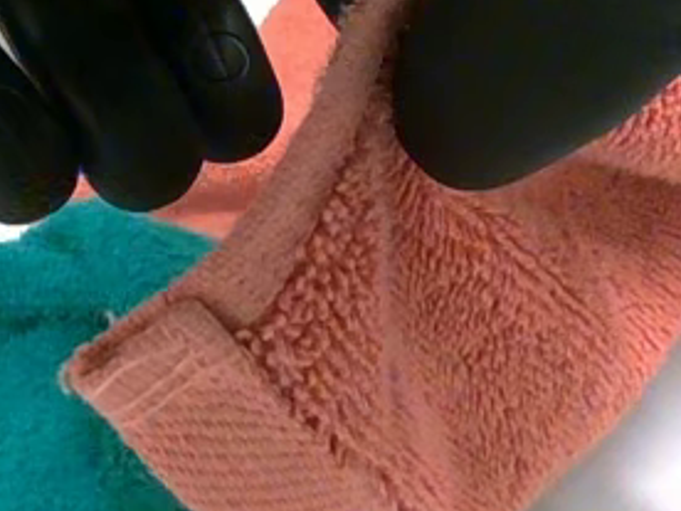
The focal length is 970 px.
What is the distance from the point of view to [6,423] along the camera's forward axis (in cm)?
21.5

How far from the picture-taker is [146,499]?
0.666 ft

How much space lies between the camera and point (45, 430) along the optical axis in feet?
0.69

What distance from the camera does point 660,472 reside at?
196 millimetres

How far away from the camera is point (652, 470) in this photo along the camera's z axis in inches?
7.74
